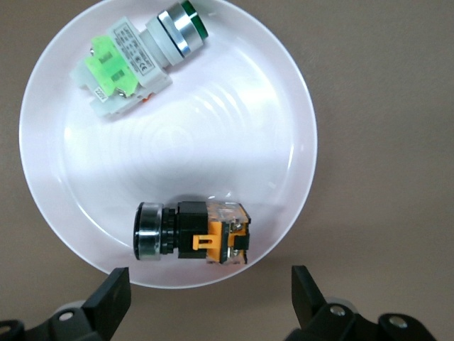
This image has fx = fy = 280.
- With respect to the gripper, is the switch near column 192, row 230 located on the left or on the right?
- Left.
